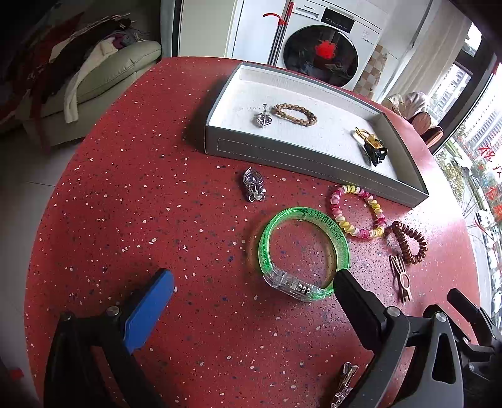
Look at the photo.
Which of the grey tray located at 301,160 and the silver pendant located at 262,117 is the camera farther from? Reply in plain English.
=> Of the grey tray located at 301,160 and the silver pendant located at 262,117, the one sitting further away is the silver pendant.
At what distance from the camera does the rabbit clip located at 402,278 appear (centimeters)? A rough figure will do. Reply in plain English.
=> The camera is separated from the rabbit clip located at 402,278 by 15 cm.
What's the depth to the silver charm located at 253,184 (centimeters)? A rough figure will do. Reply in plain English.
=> Looking through the camera, the silver charm located at 253,184 is about 17 cm away.
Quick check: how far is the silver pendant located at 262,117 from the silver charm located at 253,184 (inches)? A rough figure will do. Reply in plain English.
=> The actual distance between the silver pendant located at 262,117 and the silver charm located at 253,184 is close to 4 in.
